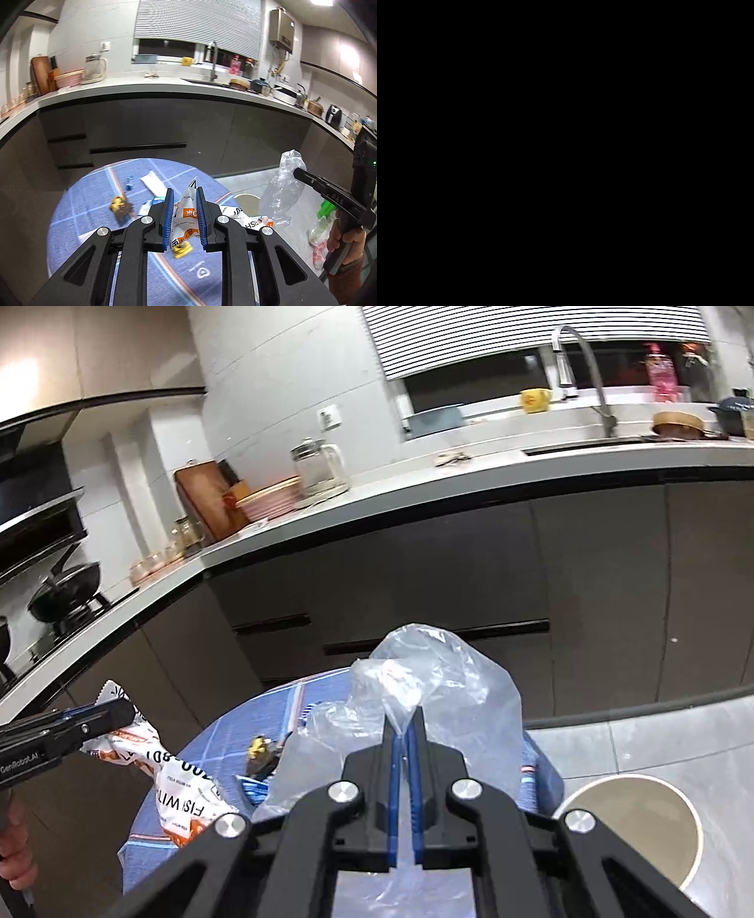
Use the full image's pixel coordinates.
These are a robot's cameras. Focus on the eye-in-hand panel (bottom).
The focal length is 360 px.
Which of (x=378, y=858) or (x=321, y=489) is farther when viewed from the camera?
(x=321, y=489)

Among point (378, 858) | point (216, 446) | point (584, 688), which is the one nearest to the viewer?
point (378, 858)

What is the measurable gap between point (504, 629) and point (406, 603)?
0.878ft

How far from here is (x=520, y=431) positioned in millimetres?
1139

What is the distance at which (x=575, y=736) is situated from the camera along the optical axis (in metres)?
0.949

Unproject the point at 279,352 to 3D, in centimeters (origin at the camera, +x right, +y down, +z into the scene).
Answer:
(-43.8, -112.2, 123.4)

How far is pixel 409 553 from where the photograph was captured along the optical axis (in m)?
0.888

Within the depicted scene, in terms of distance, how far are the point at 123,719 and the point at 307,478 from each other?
4.276ft

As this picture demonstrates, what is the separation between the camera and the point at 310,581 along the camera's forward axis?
102.7cm

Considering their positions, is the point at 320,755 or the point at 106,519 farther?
the point at 106,519

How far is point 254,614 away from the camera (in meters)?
1.168

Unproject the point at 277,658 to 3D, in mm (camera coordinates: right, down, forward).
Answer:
(-349, 162, 1236)

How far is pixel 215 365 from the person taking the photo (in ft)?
4.370

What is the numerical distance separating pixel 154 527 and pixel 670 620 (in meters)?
1.972

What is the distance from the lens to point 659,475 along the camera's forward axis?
0.585 m

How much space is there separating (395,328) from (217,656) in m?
1.419

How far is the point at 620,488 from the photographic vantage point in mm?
634
